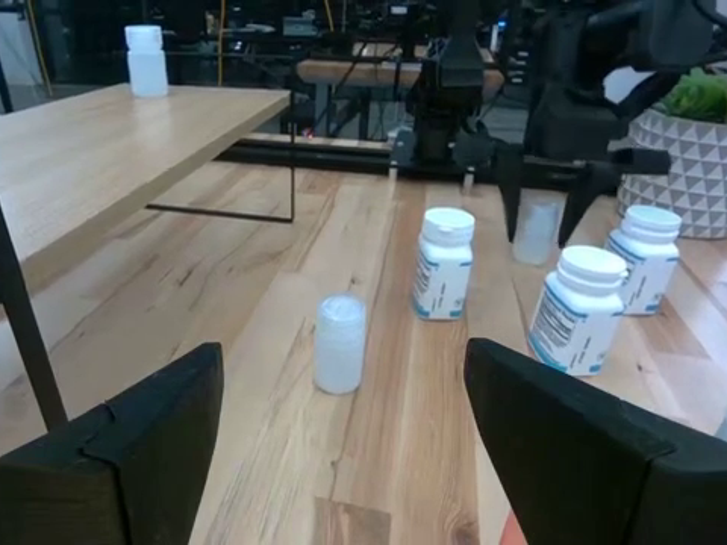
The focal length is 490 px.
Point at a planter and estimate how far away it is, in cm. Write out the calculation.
Position in the image: (721, 153)
Opposite edges: (688, 236), (705, 123)
Span in the image = sqrt((705 - 688)**2 + (236 - 123)**2) = 114 px
Real span ~ 12.5 cm
Distance = focal length * real span / span in the image = 490 * 12.5 / 114 = 53.7 cm
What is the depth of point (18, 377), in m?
0.345
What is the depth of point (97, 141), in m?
0.331
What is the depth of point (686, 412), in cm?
31.8
